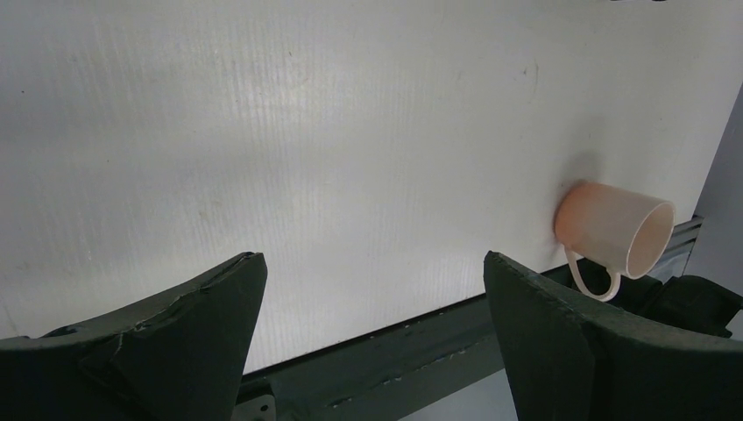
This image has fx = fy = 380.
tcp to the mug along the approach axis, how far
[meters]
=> 0.154
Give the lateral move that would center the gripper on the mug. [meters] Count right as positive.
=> 0.244
